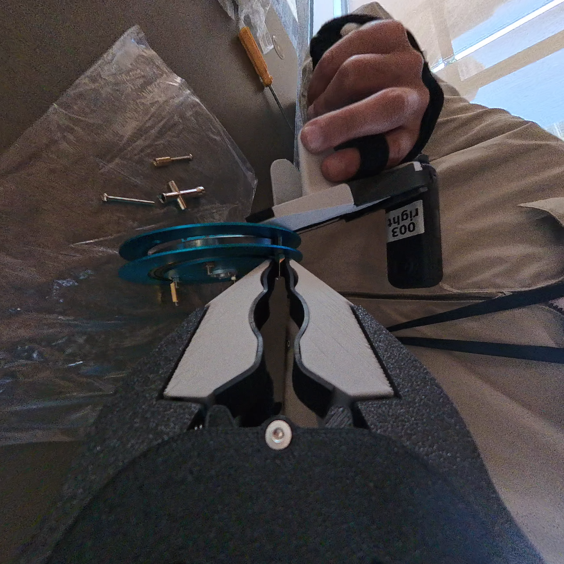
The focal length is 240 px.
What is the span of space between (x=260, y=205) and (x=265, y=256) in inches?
7.96

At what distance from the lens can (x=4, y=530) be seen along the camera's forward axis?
0.116 metres

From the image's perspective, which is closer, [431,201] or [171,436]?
[171,436]

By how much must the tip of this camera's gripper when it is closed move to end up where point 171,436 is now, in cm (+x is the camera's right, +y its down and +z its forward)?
(-2.6, 5.0, -9.8)

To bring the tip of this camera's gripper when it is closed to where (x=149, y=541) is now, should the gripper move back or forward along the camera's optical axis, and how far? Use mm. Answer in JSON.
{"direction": "back", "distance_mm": 114}

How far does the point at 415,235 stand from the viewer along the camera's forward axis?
206mm

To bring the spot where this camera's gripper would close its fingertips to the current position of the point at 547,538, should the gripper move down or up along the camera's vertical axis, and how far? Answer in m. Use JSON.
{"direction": "down", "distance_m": 0.218}

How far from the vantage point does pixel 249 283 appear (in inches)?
4.24

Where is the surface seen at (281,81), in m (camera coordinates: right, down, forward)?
(-0.001, -0.357, 0.421)

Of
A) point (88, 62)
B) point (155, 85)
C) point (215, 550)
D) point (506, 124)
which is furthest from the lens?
point (506, 124)

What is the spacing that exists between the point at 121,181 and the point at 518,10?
3085mm

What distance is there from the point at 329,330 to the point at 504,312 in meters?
0.251

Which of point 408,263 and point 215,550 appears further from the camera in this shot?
point 408,263

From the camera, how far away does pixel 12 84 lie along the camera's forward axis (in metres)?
0.140

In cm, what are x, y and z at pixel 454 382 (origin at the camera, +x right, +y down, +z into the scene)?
(18.0, 10.5, 24.7)

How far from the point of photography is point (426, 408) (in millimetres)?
61

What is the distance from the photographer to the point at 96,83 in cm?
17.7

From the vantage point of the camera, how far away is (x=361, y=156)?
0.145 m

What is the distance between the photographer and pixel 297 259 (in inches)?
6.16

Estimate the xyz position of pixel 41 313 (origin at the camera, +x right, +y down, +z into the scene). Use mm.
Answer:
(-139, 18, 137)

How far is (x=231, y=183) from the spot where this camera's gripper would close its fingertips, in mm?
175

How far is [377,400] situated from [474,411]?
0.257 m

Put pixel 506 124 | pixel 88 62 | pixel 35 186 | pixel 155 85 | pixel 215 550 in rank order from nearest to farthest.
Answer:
pixel 215 550, pixel 35 186, pixel 88 62, pixel 155 85, pixel 506 124

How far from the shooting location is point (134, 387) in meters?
0.065

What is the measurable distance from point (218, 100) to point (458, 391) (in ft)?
1.374

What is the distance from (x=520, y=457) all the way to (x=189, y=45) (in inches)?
20.50

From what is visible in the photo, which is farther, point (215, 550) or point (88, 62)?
point (88, 62)
